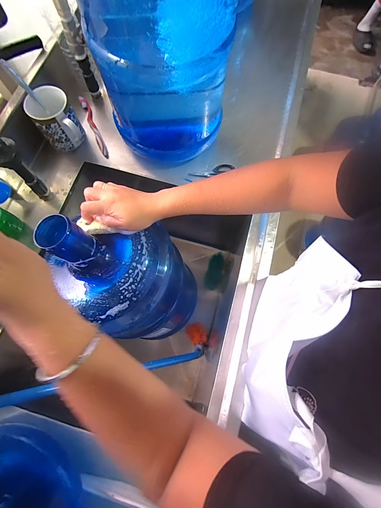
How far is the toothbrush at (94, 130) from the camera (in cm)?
60.2
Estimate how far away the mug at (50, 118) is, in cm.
55.0
